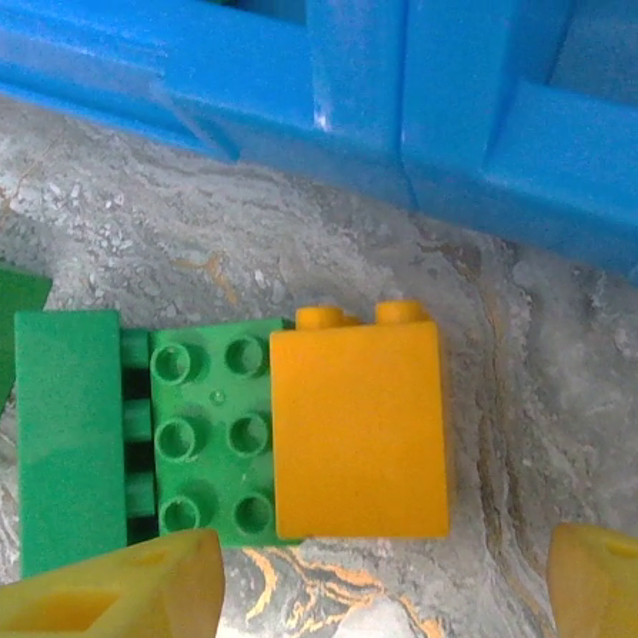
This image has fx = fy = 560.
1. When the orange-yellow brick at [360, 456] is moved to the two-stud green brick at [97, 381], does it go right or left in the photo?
left
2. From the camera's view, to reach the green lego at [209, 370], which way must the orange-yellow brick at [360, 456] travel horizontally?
left
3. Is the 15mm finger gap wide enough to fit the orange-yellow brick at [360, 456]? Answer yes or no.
No.
